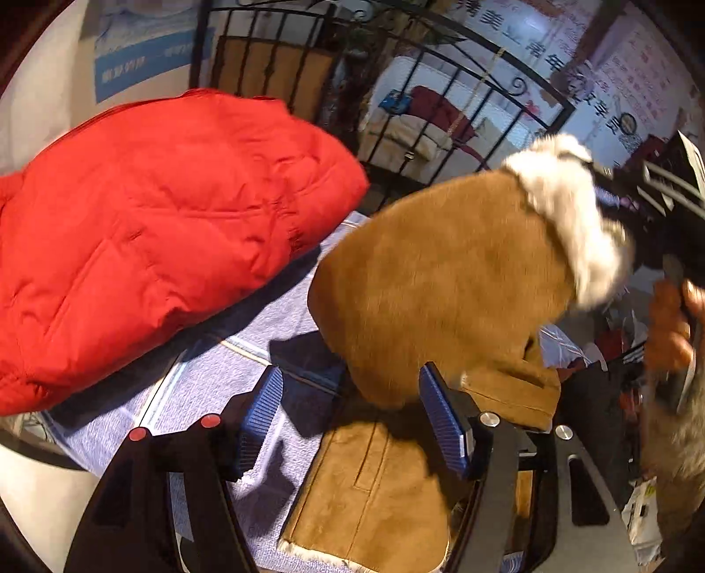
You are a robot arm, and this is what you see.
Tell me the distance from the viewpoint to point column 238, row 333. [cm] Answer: Around 35.5 cm
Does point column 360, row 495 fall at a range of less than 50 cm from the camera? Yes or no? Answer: Yes
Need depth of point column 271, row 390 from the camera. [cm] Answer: Around 10.1 cm
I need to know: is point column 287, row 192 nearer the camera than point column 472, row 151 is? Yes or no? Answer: Yes
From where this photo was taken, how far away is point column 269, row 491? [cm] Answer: Around 25.3 cm
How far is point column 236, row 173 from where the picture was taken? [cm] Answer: Around 22.1 cm
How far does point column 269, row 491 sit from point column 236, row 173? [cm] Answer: Around 35.2 cm
